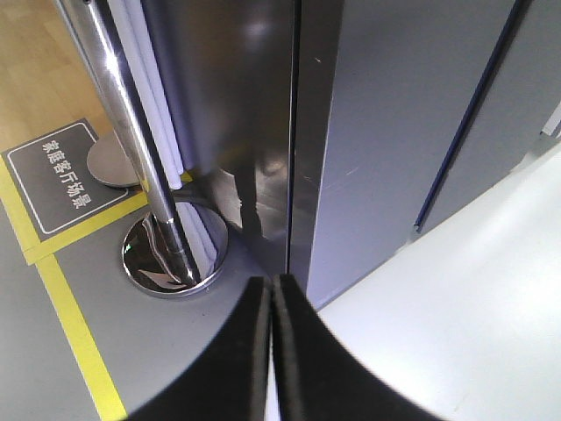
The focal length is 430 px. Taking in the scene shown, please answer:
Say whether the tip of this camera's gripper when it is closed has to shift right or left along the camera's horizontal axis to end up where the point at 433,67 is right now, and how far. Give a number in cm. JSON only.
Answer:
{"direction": "right", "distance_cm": 23.8}

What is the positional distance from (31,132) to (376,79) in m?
1.42

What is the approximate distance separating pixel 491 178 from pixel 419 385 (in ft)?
2.06

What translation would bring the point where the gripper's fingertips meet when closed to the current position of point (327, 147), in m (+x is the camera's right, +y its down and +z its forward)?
(0.081, -0.091, 0.492)

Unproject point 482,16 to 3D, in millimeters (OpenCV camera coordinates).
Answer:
(304, -250, 628)

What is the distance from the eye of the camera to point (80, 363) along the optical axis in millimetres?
1095

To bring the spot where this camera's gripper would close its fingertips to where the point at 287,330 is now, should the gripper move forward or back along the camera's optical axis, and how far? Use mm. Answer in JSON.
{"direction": "back", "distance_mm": 32}

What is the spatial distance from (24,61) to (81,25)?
138.0 cm

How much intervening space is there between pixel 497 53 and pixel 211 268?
0.84 metres

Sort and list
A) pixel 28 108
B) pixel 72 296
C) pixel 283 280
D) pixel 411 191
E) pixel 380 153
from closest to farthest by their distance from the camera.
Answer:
pixel 283 280 < pixel 380 153 < pixel 411 191 < pixel 72 296 < pixel 28 108

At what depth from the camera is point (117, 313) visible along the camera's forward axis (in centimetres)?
116.5

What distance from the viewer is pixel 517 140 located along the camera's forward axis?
1.18 metres

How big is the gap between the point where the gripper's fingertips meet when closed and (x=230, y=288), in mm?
1105

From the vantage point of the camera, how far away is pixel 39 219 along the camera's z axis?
135.5 centimetres

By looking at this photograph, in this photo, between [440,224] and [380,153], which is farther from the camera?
[440,224]

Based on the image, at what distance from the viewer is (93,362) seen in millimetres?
1094

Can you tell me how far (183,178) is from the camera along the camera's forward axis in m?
1.40

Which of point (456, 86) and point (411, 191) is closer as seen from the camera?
point (456, 86)

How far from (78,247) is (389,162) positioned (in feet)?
3.13

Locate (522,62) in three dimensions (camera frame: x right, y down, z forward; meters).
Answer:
(0.475, -0.241, 0.826)

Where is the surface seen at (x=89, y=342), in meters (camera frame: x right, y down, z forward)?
(-0.459, 0.387, 1.124)

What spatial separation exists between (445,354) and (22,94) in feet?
5.61

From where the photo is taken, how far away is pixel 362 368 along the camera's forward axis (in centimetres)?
7.3

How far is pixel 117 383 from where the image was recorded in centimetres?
106.2

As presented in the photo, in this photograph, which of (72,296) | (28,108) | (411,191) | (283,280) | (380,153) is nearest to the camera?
(283,280)

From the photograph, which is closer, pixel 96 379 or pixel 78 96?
pixel 96 379

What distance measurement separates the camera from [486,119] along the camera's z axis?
92.1cm
